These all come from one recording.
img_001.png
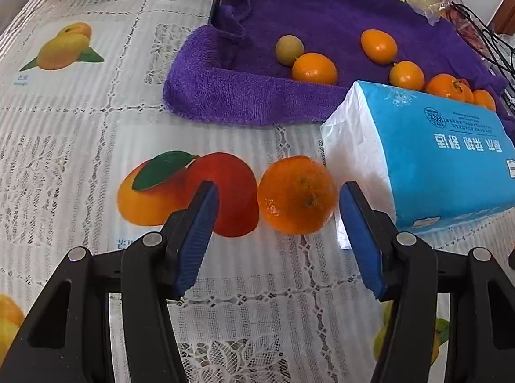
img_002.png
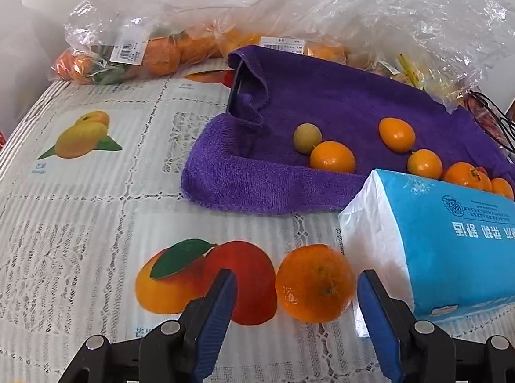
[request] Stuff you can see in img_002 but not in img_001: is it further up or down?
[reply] up
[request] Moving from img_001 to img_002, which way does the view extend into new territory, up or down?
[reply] up
